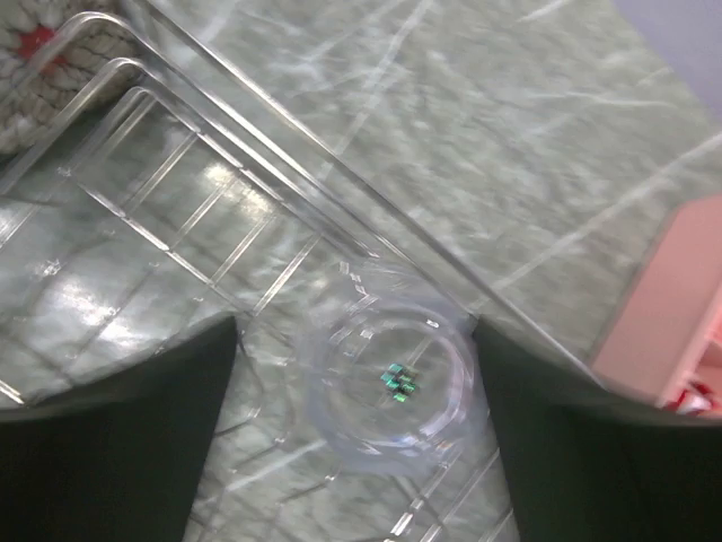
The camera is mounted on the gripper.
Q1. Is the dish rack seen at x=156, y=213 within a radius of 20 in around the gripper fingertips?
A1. Yep

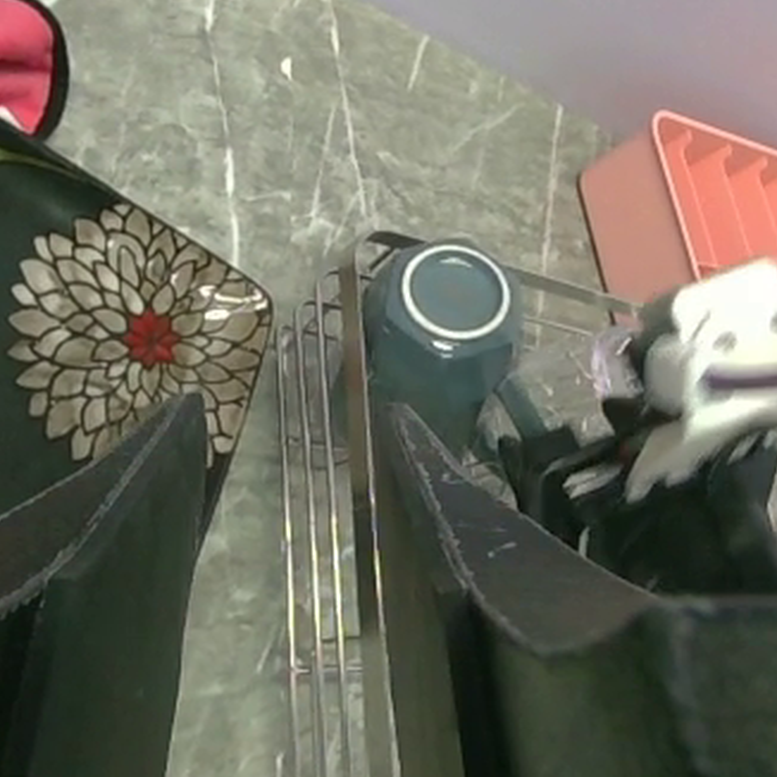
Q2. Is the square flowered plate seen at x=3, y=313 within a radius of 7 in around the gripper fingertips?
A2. Nope

